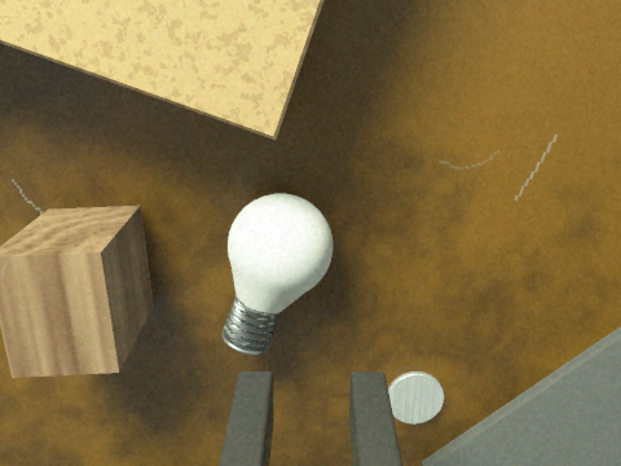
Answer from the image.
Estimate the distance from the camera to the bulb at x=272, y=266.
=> 16 centimeters
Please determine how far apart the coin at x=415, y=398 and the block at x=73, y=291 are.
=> 11 centimeters
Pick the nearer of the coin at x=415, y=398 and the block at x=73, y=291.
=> The block
